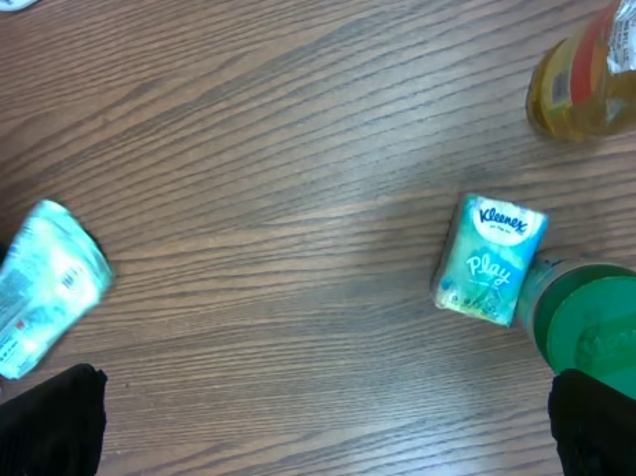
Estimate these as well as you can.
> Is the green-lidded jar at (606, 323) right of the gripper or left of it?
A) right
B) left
A
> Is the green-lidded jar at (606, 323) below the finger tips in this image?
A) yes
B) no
B
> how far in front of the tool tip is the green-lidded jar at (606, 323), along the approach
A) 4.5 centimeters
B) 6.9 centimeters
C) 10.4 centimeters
C
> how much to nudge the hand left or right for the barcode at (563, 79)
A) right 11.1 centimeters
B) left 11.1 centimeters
A
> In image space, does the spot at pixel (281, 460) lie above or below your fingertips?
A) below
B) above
A
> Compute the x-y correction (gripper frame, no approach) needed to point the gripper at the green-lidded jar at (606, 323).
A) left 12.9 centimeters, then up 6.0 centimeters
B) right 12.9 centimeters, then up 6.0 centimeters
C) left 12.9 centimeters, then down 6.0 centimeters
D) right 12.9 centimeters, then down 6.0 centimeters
D
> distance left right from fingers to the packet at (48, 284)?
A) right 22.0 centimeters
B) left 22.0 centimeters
B
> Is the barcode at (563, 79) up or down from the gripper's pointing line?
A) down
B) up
B
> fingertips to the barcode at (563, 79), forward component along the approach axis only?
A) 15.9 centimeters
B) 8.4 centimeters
A
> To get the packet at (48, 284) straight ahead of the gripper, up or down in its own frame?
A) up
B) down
B
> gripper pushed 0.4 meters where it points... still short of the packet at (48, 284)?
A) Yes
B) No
B
